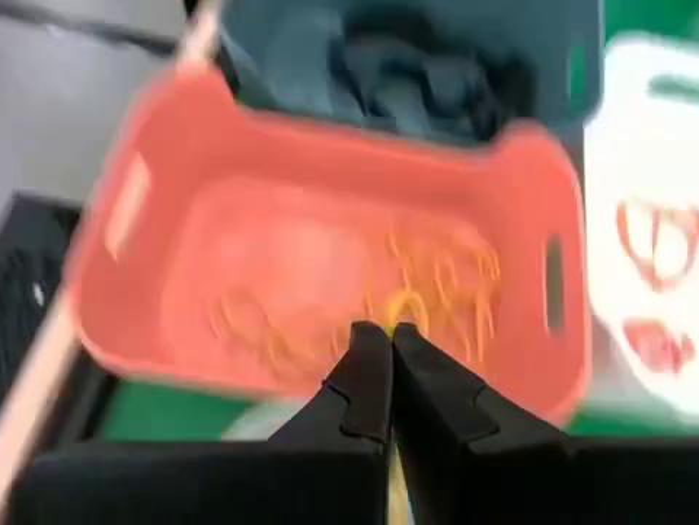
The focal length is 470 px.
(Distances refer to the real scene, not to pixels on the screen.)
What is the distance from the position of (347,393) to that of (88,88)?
4.756 feet

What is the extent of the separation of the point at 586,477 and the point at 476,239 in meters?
0.259

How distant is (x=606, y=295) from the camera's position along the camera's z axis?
28.2cm

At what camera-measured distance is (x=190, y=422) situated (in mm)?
229

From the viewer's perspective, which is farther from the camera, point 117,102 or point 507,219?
point 117,102

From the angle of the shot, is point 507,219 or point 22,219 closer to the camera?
point 507,219

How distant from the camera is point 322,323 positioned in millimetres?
257

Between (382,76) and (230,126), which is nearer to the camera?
(230,126)

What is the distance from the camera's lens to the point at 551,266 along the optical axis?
228mm

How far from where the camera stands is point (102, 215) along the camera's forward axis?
190 mm

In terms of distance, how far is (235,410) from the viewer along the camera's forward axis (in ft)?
0.767

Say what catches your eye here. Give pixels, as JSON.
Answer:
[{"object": "yellow-orange rubber band", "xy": [420, 304]}]

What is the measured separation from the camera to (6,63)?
1243 millimetres

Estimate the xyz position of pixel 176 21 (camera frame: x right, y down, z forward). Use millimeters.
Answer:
(-501, -699, 1356)

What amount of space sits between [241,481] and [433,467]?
0.138 ft

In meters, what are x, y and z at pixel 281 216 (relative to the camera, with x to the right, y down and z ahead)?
(-0.040, -0.027, 0.279)

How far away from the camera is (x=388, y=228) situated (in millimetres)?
283

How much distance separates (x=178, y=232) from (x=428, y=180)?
0.467 ft
